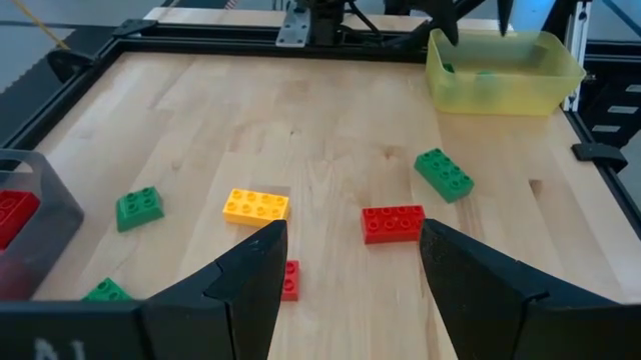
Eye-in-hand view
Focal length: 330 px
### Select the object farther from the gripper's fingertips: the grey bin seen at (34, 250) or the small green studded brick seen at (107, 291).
The grey bin

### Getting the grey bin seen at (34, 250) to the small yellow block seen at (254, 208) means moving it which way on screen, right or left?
Right

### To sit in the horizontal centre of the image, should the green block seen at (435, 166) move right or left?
Left

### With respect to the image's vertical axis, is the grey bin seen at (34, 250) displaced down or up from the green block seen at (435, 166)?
Down

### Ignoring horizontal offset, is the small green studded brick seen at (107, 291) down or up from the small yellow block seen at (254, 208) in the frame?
Down

